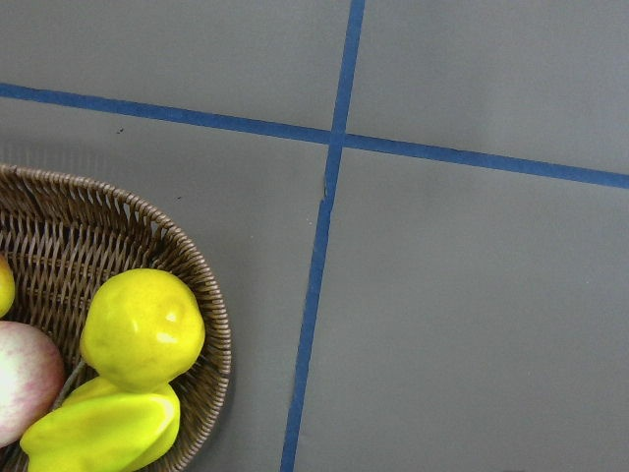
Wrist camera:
From what you can see on screen, is the round wicker basket at (x=73, y=231) up or down from the yellow-green fruit at (x=142, y=336)?
A: up
B: down
A
Does the yellow-green fruit at (x=142, y=336) exceed the width that fits between gripper fingers opened to 20 cm?
A: No
B: Yes
A
